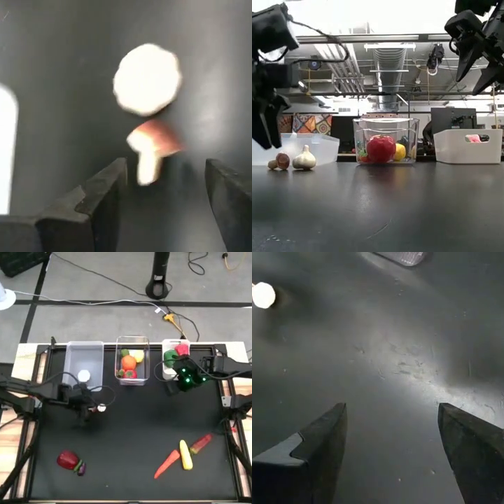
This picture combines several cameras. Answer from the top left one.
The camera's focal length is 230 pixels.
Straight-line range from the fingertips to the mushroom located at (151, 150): 0.8 in.
